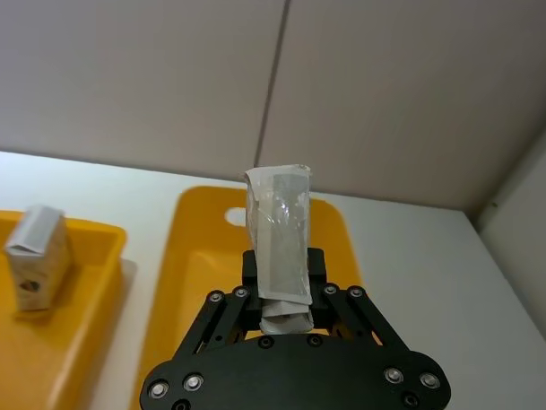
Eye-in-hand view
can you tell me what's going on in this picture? a black robot gripper is holding a small pale package with clear tape or plastic on it above a yellow bin on a white table, with another yellow bin off to the left.
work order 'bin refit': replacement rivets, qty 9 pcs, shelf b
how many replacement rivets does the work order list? it lists 9 pcs.
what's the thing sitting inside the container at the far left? it's a small whitish box or carton with a dark mark on its side.
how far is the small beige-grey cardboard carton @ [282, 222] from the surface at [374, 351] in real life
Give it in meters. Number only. 0.061
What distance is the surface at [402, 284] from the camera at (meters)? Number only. 0.546
